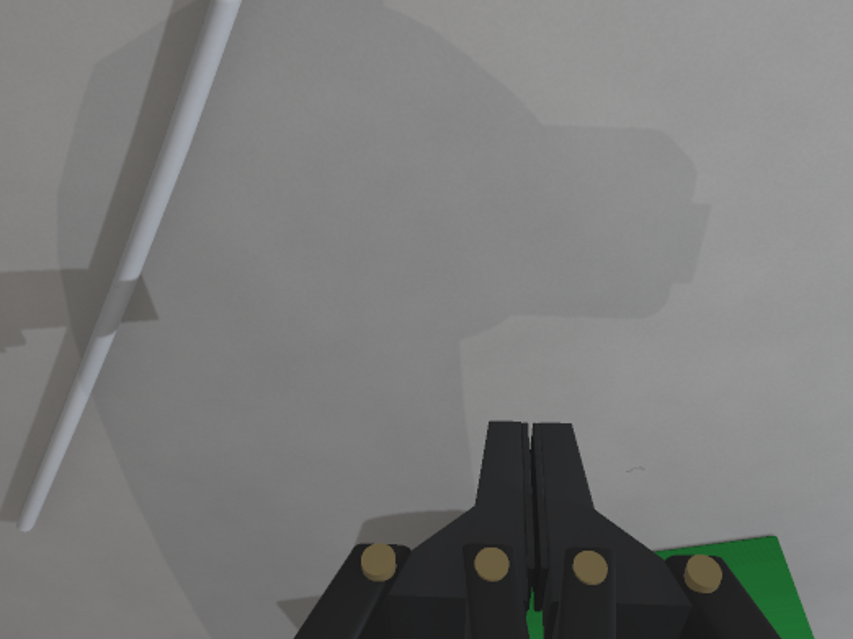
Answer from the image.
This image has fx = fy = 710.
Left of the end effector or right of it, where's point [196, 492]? left
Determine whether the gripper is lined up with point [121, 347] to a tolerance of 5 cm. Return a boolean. False
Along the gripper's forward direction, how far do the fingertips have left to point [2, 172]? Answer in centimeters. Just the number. 4.8
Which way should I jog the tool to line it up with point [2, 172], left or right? left
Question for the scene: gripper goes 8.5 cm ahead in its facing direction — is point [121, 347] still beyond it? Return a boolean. False
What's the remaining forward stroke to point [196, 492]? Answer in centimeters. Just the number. 4.5
